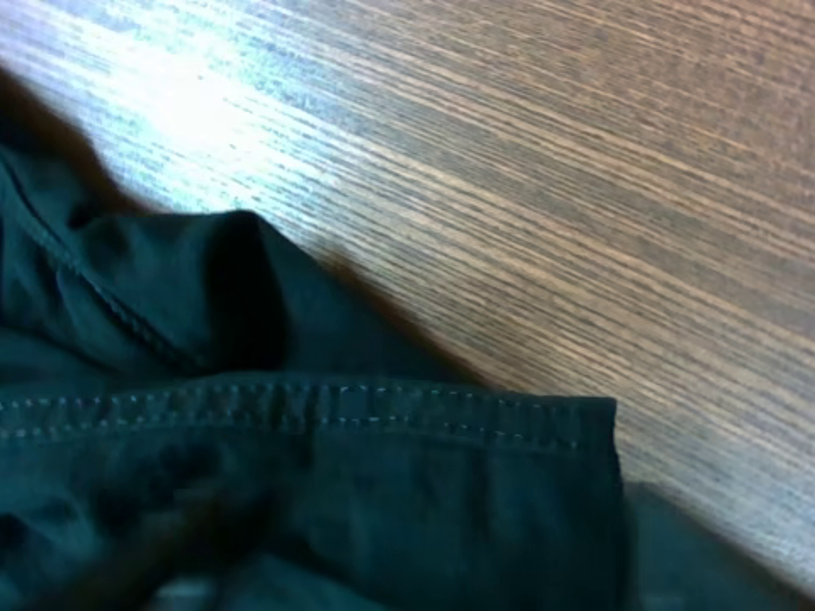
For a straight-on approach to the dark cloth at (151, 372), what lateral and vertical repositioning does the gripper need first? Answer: 62 mm to the left; 8 mm up
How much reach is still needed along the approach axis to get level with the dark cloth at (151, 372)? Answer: ~29 mm
